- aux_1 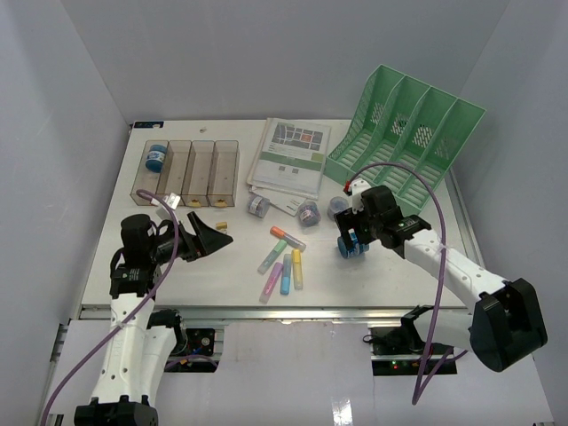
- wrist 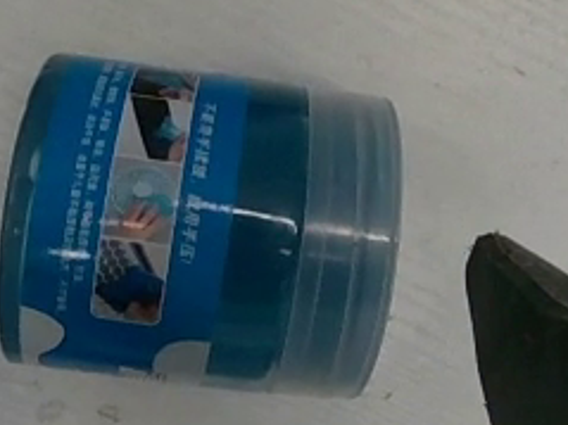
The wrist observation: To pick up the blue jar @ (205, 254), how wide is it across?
about 6.9 cm
